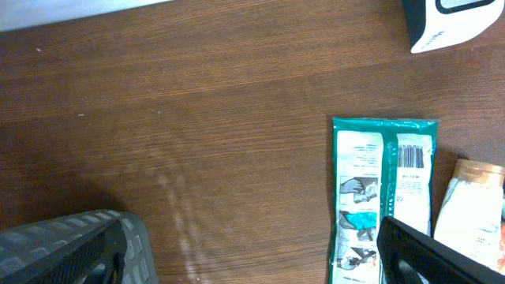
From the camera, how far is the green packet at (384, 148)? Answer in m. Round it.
approximately 0.35 meters
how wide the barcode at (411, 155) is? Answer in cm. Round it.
approximately 3 centimeters
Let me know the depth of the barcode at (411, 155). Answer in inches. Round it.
approximately 14 inches
